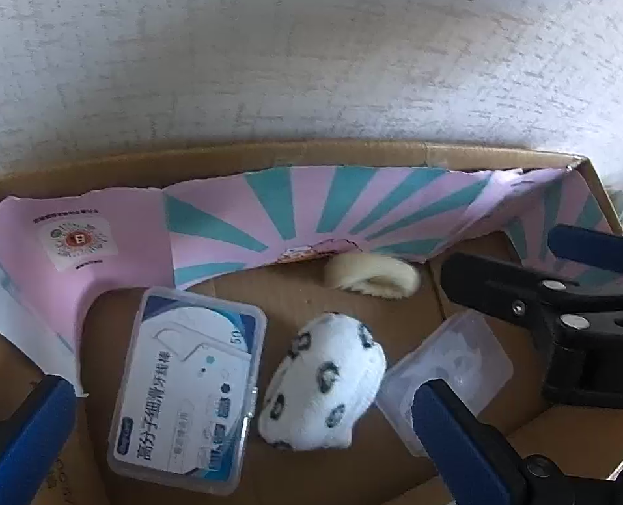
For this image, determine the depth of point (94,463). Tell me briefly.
Depth: 148 mm.
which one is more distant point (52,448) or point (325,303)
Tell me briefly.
Point (325,303) lies farther out.
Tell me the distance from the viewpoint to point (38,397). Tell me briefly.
I'd say 78 mm.
